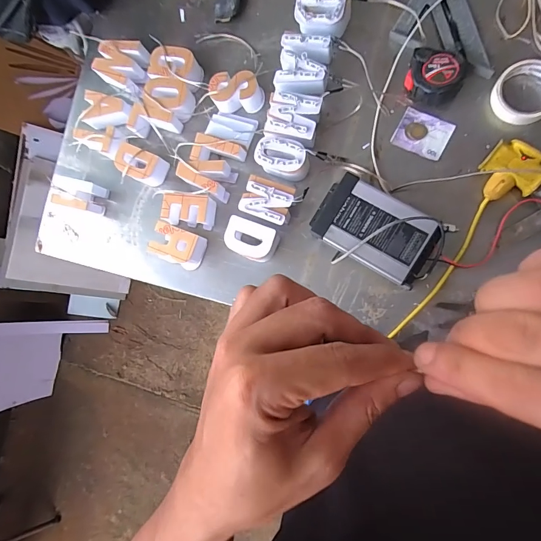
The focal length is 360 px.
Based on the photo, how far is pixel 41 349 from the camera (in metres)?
1.55

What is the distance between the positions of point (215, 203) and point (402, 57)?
407 millimetres

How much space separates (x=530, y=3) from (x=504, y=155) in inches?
10.78

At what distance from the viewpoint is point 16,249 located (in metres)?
1.33

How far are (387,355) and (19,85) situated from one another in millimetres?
1640

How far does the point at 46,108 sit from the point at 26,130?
0.433 ft

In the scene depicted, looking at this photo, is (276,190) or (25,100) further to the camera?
(25,100)

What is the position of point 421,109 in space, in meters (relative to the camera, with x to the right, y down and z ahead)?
(0.254, -0.272, 0.608)

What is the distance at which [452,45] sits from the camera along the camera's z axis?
1.980 ft

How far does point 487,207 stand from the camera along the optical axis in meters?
0.56

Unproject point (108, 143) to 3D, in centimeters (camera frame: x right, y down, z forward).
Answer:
(-30.4, -23.9, 67.7)

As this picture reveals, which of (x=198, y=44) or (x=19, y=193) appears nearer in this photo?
(x=198, y=44)

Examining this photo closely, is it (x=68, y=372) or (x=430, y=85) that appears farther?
(x=68, y=372)

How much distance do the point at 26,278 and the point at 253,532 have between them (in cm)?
141.4

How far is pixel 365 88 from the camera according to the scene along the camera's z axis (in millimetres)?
609

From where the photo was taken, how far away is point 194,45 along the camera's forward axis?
711mm

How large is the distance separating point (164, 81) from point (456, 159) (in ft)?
1.74

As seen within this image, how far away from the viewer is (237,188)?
0.68m

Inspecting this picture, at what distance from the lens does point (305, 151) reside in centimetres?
59.2

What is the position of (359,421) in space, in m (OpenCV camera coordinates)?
(0.041, 0.070, 0.167)

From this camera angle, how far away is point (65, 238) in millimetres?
730

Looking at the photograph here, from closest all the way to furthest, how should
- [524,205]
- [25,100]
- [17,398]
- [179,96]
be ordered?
[524,205] < [179,96] < [25,100] < [17,398]

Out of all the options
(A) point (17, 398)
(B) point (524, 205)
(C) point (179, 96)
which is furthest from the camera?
(A) point (17, 398)
